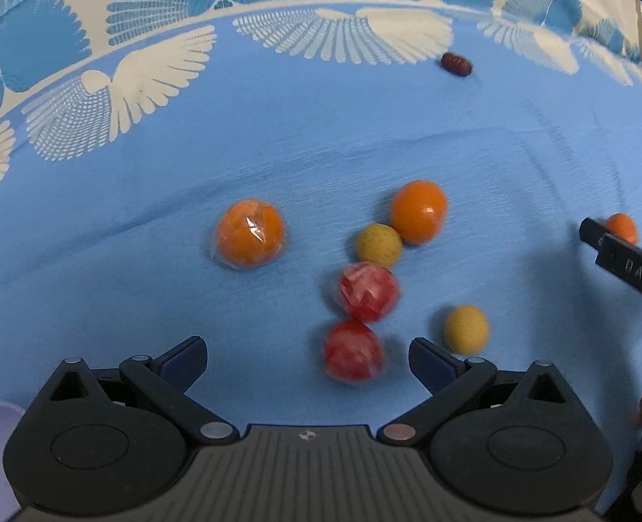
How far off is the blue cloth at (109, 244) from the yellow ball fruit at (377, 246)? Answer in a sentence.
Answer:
It's about 0.182 m.
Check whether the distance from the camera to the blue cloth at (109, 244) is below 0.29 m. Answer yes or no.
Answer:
Yes
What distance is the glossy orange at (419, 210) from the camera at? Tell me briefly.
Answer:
Looks like 0.165 m.
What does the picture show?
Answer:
A black gripper is held over a blue patterned cloth scattered with small round orange, red and yellow items, with part of another black device at the right edge.
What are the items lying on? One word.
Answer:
Cloth
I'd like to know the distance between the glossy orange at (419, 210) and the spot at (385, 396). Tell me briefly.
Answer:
Straight line: 0.102 m.
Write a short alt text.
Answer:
Colorful round fruit-like items lie in front of a black robot gripper.
